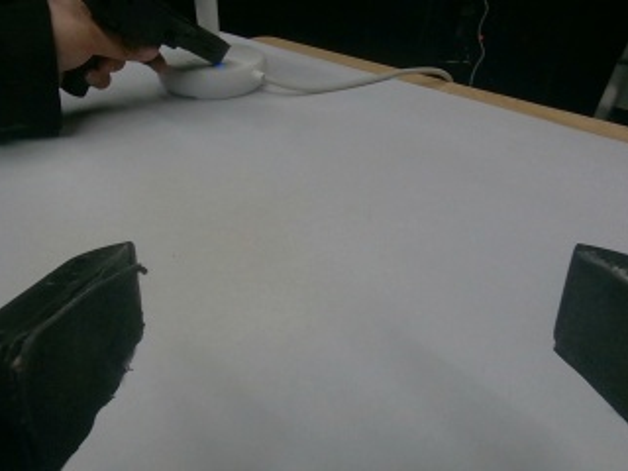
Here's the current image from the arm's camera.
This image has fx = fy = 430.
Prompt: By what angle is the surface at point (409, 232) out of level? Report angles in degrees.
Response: 0 degrees

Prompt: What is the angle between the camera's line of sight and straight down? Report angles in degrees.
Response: 52 degrees

